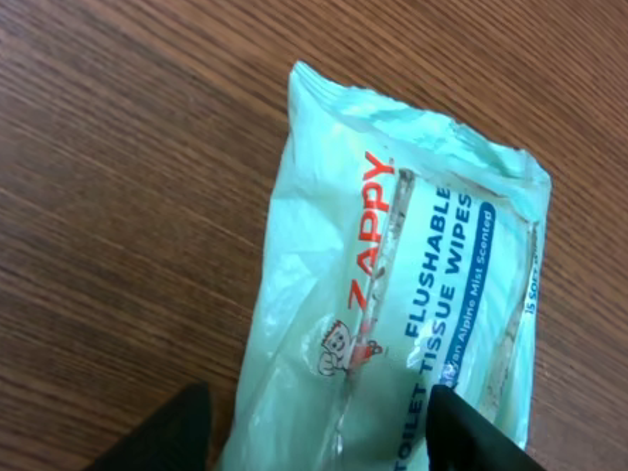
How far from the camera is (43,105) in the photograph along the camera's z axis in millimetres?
103

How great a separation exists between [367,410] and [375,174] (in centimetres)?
4.8

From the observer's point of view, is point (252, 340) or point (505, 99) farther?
point (505, 99)

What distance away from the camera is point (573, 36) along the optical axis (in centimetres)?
15.3

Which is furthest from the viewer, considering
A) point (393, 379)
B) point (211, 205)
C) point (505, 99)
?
point (505, 99)

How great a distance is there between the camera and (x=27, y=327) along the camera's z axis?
0.100 m

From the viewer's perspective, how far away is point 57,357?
0.101 meters

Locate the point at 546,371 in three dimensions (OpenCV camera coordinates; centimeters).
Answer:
(7.3, 4.3, 14.3)

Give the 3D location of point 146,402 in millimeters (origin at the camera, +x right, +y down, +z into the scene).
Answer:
(-39, 39, 107)

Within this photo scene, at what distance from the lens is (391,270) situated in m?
0.092

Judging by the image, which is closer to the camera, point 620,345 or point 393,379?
point 393,379

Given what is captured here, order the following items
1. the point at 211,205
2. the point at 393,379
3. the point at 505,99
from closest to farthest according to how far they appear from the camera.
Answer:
1. the point at 393,379
2. the point at 211,205
3. the point at 505,99

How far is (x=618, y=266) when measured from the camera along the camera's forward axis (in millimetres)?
155

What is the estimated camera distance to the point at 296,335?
3.72 inches

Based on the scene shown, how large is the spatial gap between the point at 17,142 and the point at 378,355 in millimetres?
91

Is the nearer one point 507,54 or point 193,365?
point 193,365

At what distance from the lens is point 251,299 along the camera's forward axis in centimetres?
11.6

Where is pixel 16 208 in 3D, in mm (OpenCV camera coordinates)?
(-65, -6, 100)

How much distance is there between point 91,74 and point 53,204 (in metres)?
0.031

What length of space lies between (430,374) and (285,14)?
9.7cm

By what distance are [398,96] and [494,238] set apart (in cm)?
5.3

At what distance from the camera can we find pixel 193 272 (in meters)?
0.111

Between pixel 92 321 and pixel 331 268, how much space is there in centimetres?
5.6
